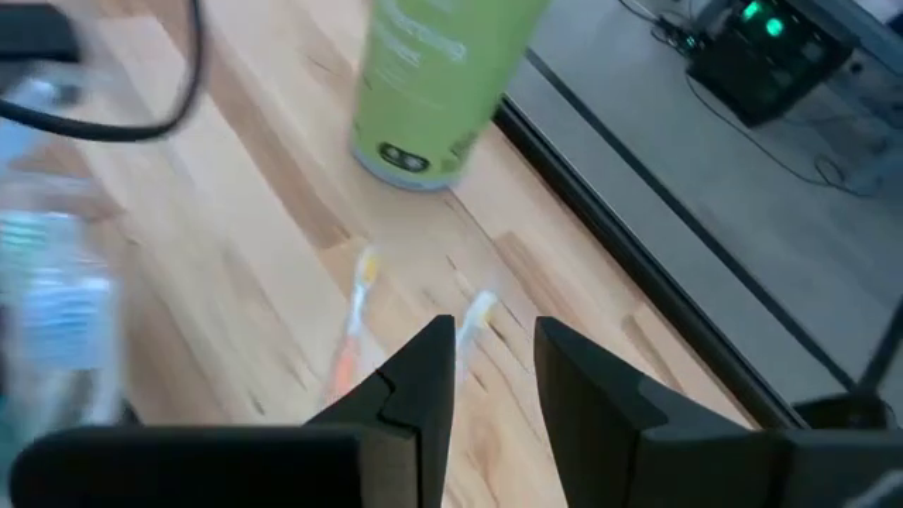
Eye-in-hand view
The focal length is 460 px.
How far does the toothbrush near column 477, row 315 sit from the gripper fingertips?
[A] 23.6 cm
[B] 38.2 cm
[A]
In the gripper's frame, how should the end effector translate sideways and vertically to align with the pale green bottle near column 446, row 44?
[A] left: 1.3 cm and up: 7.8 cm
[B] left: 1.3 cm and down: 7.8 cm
[A]
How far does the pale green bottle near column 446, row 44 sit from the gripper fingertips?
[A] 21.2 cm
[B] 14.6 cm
[A]
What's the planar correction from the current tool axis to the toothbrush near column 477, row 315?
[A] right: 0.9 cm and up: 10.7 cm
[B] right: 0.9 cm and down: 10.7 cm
[B]
